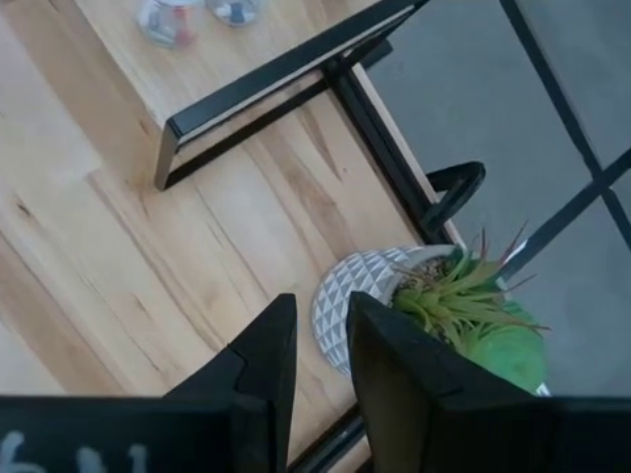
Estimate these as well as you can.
Does pixel 451,263 lie farther from the camera than pixel 187,335? Yes or no?
no
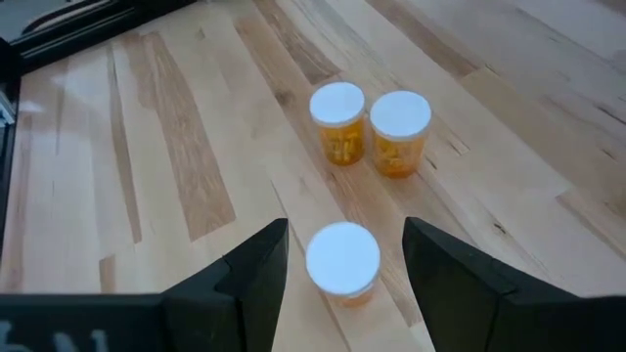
Does pixel 314,128 lie farther from the camera than pixel 194,102? Yes or no?
no
